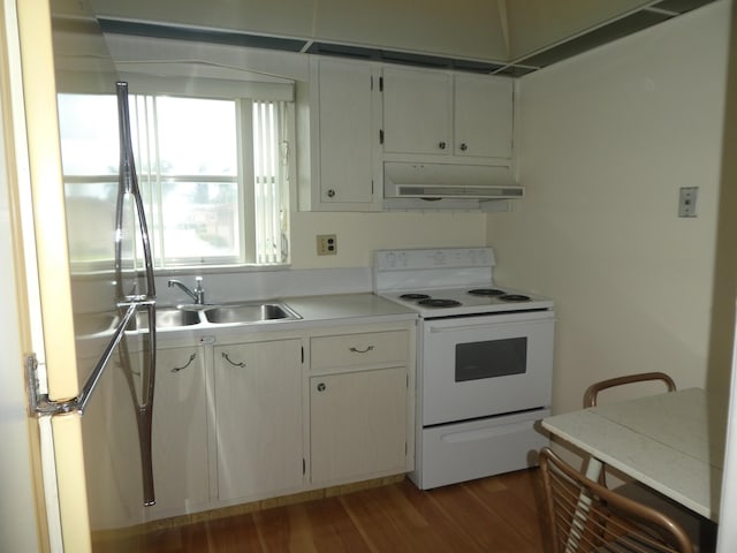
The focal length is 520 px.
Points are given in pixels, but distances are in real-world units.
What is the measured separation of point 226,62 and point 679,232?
2.13m

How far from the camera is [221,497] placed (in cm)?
231

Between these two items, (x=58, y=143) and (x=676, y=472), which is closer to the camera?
(x=58, y=143)

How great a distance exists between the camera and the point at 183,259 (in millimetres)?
2779

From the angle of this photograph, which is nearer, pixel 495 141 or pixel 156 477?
pixel 156 477

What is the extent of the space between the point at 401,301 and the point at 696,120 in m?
1.53

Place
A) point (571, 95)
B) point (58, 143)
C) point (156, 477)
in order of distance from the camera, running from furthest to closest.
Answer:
1. point (571, 95)
2. point (156, 477)
3. point (58, 143)

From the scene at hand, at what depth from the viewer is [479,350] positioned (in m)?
2.62

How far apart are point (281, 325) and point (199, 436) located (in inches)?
22.9

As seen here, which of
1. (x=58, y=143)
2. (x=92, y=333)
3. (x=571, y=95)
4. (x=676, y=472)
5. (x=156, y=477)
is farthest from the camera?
(x=571, y=95)

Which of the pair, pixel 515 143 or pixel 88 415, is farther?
pixel 515 143

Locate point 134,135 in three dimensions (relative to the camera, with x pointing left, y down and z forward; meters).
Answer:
(1.15, -0.69, 2.57)

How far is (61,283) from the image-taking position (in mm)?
811

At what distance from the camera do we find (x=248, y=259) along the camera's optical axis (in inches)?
115

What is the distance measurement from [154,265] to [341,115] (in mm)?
1226

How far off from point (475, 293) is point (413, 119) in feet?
3.43

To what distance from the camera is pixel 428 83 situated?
9.23 ft

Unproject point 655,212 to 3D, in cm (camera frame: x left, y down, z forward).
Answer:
(-122, -27, 222)

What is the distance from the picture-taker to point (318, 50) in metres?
2.54

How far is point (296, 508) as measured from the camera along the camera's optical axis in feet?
8.15

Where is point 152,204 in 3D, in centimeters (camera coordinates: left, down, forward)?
(109, -36, 265)

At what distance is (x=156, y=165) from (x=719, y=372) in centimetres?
266

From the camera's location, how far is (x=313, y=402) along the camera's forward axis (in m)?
2.41
